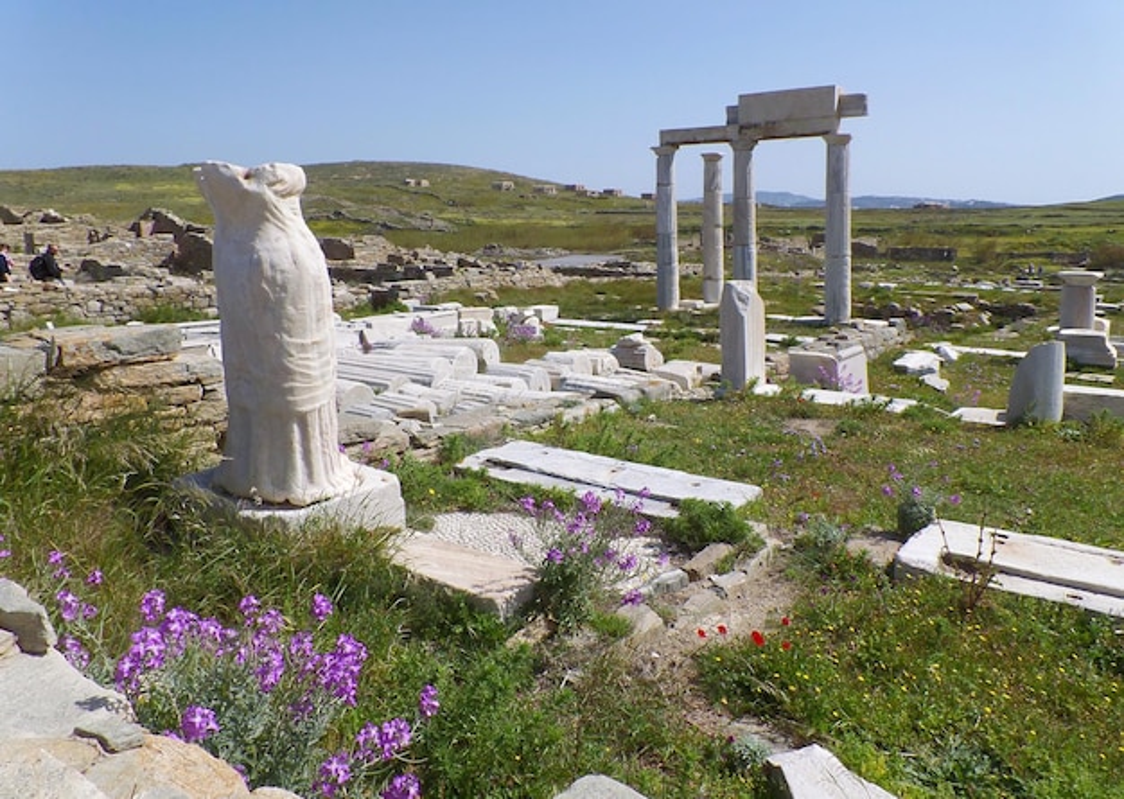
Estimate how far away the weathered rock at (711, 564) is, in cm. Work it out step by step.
Edge pixels: (689, 579), (732, 546)
Actual size ≈ 34.7 cm
Size in the image = √((732 - 689)² + (579 - 546)²) = 54 px
Focal length ≈ 910 px
Depth = focal length · actual size / size in the image = 910 · 34.7 / 54 = 584.8 cm
